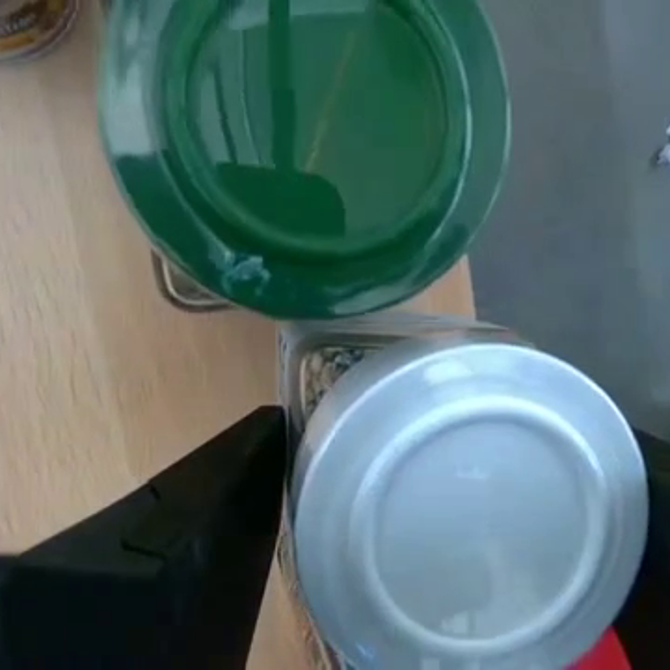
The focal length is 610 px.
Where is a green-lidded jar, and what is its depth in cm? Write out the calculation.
Pixel: (304, 114)
Edge pixels: (110, 159), (505, 159)
Apparent span = 505 - 110 = 395 px
True span ≈ 4.3 cm
Distance from the camera = focal length * true span / apparent span = 610 * 4.3 / 395 = 6.6 cm
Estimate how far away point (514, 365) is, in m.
0.07
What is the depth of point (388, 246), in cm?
6.7
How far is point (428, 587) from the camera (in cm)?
7.3
